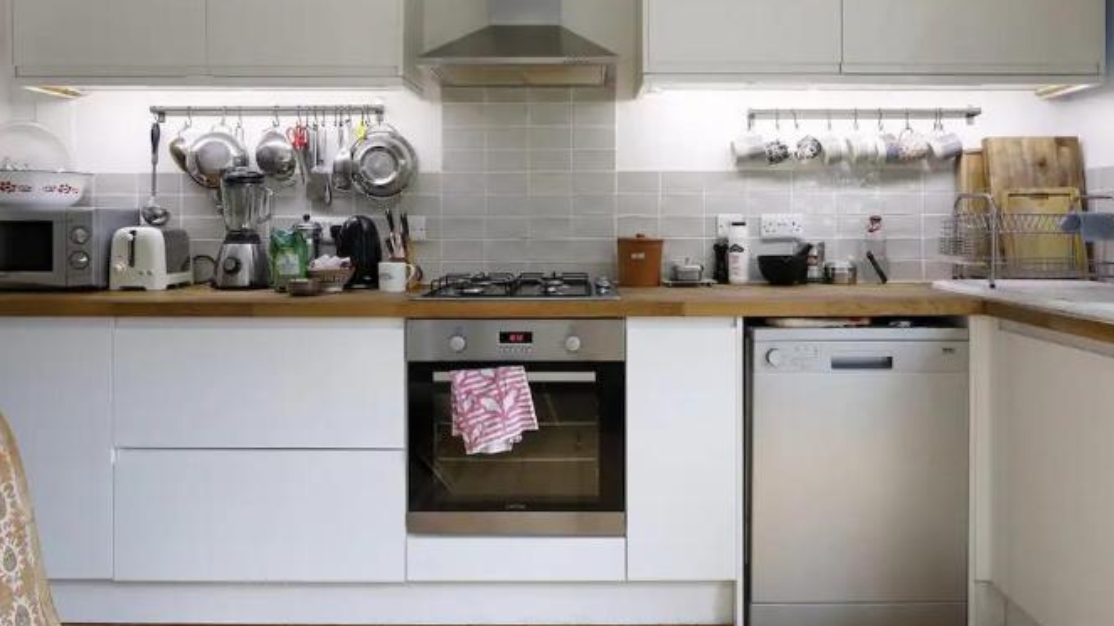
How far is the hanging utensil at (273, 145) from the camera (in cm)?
301.8
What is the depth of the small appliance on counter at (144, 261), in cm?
262.3
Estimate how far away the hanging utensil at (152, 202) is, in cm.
302.0
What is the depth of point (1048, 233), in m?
2.848
